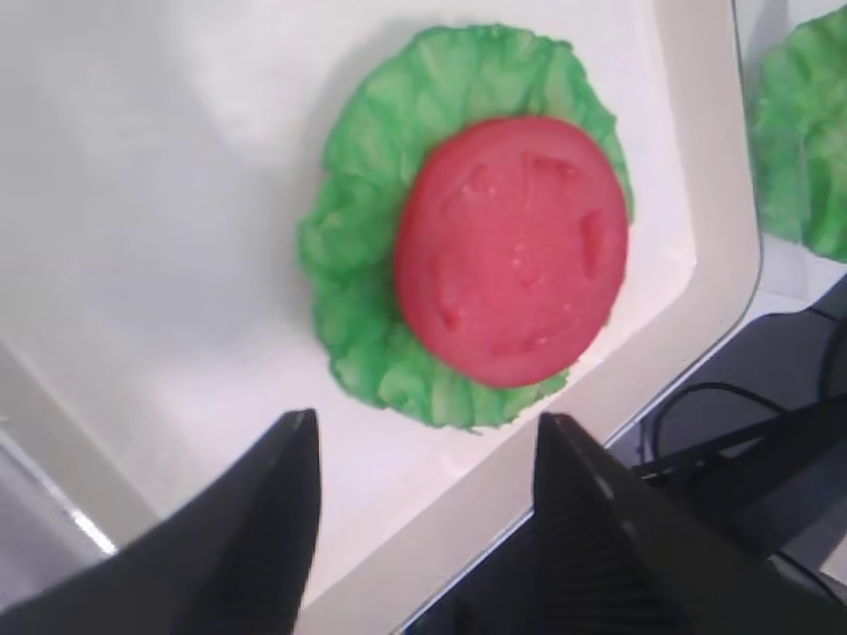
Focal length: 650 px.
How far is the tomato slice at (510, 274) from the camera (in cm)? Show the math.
True size ≈ 7.8 cm
Opposite edges: (510, 118), (510, 386)
Apparent size = 386 − 118 = 268 px
Depth = focal length × true size ÷ apparent size = 650 × 7.8 ÷ 268 = 18.9 cm
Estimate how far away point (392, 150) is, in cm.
16.7
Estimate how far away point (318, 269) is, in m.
0.17
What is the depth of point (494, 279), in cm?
18.0
